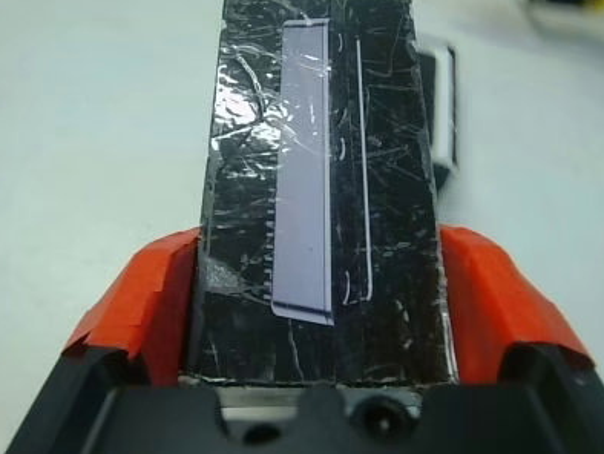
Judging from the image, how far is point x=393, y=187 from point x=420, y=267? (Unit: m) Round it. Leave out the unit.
0.02
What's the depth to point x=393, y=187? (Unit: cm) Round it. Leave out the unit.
12
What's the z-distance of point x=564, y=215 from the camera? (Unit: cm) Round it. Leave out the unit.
23
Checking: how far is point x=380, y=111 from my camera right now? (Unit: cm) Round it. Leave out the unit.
13
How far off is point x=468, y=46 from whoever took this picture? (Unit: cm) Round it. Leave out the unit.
33
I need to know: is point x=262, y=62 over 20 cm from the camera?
No.
